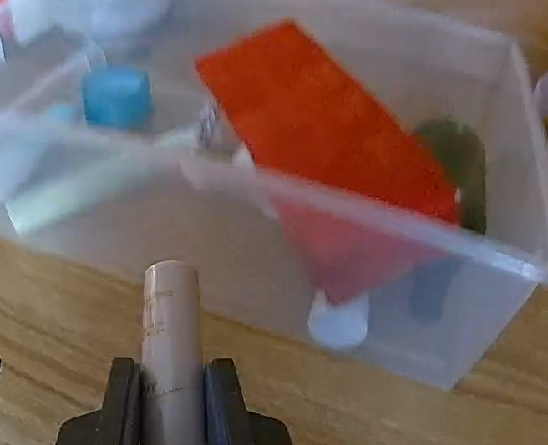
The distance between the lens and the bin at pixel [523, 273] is 5.0 inches.
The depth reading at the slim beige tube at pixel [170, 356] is 4.5 inches.
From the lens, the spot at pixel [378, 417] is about 6.7 inches away.
